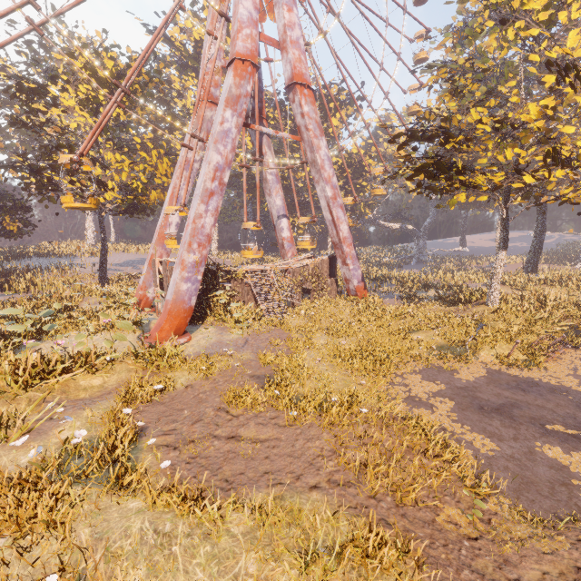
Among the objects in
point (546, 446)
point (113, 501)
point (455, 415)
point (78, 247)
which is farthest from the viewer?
point (78, 247)

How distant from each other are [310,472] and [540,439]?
658cm

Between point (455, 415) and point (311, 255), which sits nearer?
point (455, 415)

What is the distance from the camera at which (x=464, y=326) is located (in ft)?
52.2

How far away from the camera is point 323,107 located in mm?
44312

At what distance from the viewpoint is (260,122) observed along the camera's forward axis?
24.1m

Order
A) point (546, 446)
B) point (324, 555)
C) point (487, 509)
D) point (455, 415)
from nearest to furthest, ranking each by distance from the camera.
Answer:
point (324, 555), point (487, 509), point (546, 446), point (455, 415)

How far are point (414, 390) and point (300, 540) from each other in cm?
755

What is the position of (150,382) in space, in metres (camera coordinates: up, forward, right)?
(-3.16, 9.96, -4.81)

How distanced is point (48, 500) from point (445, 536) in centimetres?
676

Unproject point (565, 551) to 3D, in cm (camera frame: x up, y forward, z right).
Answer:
(-422, 470, 444)

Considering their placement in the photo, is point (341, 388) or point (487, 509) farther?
point (341, 388)

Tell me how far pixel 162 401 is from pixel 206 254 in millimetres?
8798

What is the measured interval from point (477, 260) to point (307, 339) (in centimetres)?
5455

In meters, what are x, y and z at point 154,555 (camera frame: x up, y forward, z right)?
(-3.84, 4.21, -1.97)

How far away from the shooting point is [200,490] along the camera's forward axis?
517 centimetres

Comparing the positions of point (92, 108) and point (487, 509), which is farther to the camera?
point (92, 108)

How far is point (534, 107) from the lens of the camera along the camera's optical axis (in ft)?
39.0

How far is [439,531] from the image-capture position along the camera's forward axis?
5188mm

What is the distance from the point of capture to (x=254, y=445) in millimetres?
7141

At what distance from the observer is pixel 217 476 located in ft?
20.1

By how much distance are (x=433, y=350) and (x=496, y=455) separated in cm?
696

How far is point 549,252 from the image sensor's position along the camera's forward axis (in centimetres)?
5469
